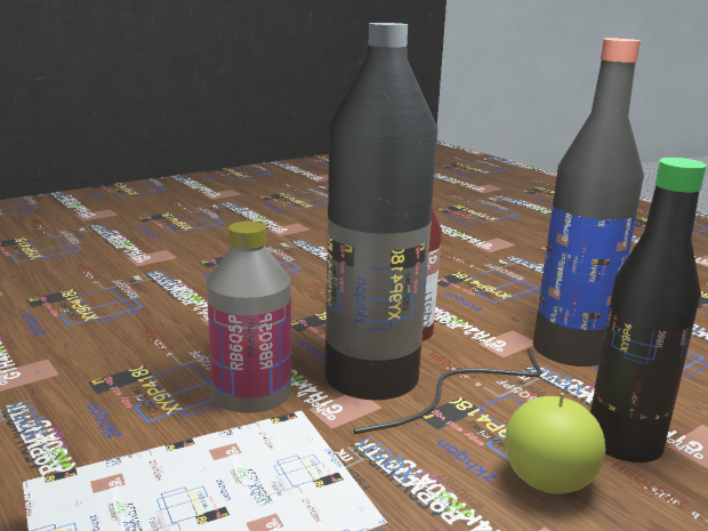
* **the bottle seen at column 651, row 321 depth (from camera):** 507 mm.
* **lens-to-spot at pixel column 110, row 169 distance:** 1210 mm.
* **camera-to-book seen at column 210, row 489 distance:** 459 mm.
* **est. distance the book seen at column 210, row 489 to the bottle seen at column 651, row 321:** 327 mm.
* **the spot at pixel column 643, row 207 rearward offset from the spot at pixel column 396, row 416:** 595 mm.
